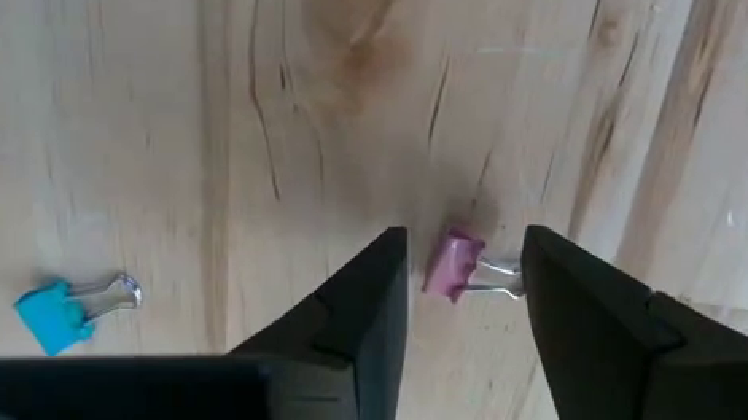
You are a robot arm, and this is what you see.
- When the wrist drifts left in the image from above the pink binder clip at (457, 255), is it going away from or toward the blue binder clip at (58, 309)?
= toward
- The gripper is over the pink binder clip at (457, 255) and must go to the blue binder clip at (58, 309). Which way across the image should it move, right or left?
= left
